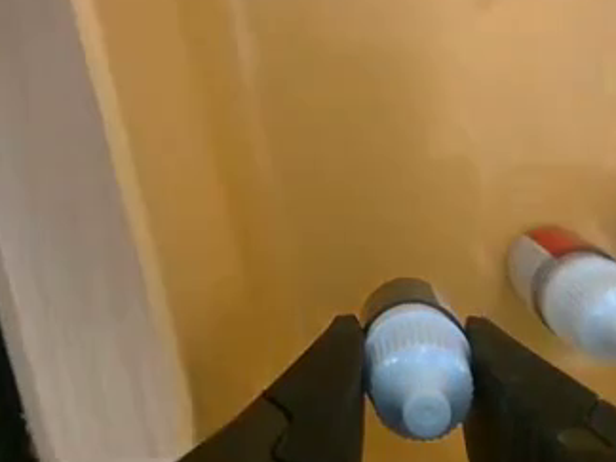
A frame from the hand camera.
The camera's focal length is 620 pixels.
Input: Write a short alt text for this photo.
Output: A robot gripper holds a small capped bottle above a yellow-orange wooden surface, with another bottle nearby.
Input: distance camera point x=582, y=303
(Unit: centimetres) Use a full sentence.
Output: Measured from the camera, point x=582, y=303 is 11.3 cm away.
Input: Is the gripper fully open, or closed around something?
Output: Closed around something
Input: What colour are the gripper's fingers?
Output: The gripper's fingers are black.
